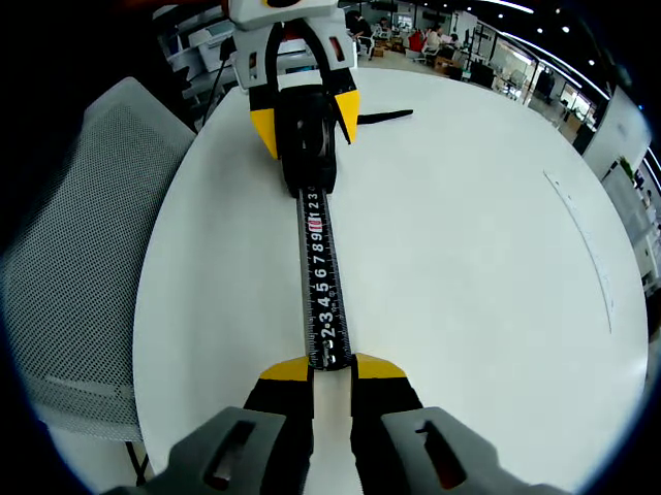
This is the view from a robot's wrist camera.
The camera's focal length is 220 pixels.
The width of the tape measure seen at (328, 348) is 2.3cm.
